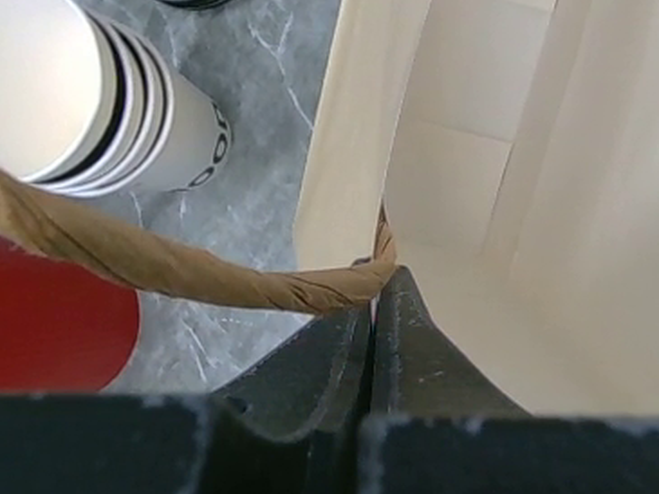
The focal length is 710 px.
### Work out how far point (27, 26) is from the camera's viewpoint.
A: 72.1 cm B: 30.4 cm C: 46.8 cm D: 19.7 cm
B: 30.4 cm

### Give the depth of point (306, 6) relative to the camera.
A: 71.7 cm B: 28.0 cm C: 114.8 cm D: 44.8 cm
D: 44.8 cm

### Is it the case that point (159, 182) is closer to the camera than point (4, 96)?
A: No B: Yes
A: No

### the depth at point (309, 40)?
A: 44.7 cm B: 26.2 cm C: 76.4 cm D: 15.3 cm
A: 44.7 cm

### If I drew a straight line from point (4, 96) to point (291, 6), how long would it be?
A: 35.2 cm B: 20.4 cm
B: 20.4 cm

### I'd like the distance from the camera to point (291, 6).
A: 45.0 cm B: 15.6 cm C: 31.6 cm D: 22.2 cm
A: 45.0 cm

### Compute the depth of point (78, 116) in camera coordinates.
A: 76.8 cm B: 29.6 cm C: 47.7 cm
B: 29.6 cm

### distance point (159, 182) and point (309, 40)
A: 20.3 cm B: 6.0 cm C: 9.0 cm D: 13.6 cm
D: 13.6 cm

